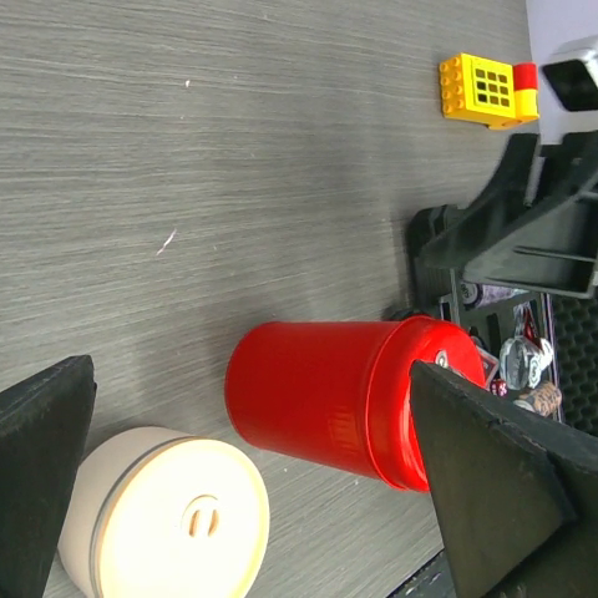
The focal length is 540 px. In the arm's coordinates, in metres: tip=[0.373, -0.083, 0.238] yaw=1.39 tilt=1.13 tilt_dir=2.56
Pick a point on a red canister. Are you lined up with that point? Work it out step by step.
Red canister: pixel (315, 373)
Spot straight below the gripper: (17, 364)
Error right in the picture: about 0.159 m
Error up in the picture: about -0.006 m
Picture right, in the arm's axes = (cos(yaw), sin(yaw)) = (cos(1.39), sin(1.39)) = (0.180, 0.984)
Picture up, in the arm's axes = (-sin(yaw), cos(yaw)) = (-0.984, 0.180)
Move = error right * picture right + error up * picture up = 0.159 * (0.180, 0.984) + (-0.006) * (-0.984, 0.180) = (0.035, 0.155) m
Goal = tip + move = (0.373, -0.083) + (0.035, 0.155) = (0.408, 0.072) m
Length of the move = sqrt(0.035^2 + 0.155^2) = 0.159 m
Lined up (within 0.02 m)? 0.159 >= 0.02, so no
